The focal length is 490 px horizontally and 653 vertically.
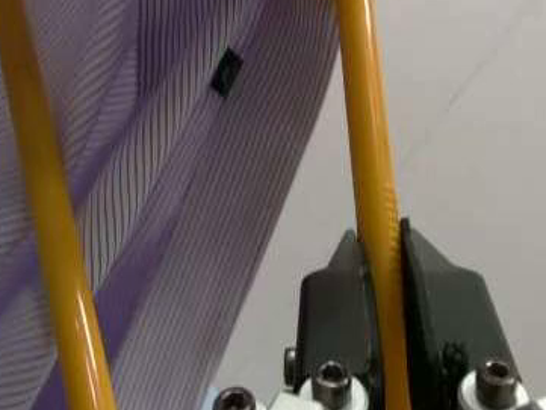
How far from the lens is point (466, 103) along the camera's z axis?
2.578ft

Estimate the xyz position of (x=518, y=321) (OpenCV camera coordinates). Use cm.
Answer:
(35.5, 12.5, 66.8)

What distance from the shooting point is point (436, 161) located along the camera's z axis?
0.764 metres

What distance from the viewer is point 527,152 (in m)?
0.746

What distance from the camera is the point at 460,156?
0.760 m

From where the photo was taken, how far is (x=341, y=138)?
0.788 metres

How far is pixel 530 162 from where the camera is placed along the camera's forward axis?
29.12 inches

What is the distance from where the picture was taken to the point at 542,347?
65.2 cm

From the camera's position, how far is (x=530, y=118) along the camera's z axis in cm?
76.0

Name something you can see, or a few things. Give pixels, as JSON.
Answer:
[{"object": "hanger wire", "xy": [369, 159]}]

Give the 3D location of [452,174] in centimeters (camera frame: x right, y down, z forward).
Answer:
(28.3, -3.6, 75.3)
